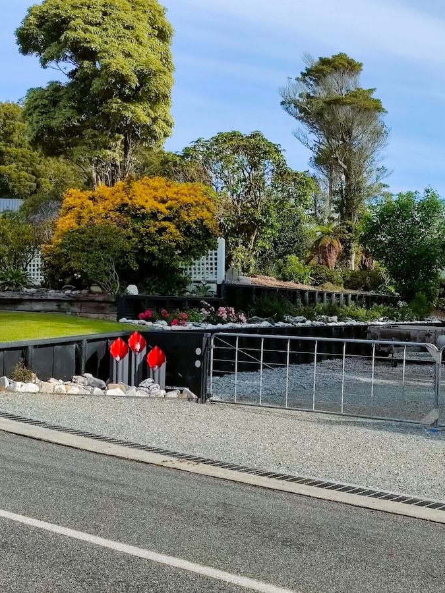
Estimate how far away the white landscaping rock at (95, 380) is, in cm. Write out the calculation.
Opposite edges: (83, 375), (105, 388)
Actual span: about 41.9 cm
Span in the image = sqrt((105 - 83)^2 + (388 - 375)^2) = 26 px
Focal length: about 740 px
Depth = focal length * actual span / span in the image = 740 * 41.9 / 26 = 1192.5 cm
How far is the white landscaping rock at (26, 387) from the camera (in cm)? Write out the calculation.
Opposite edges: (14, 390), (38, 391)
Actual span: about 34.2 cm
Span in the image = sqrt((38 - 14)^2 + (391 - 390)^2) = 24 px
Depth = focal length * actual span / span in the image = 740 * 34.2 / 24 = 1054.5 cm
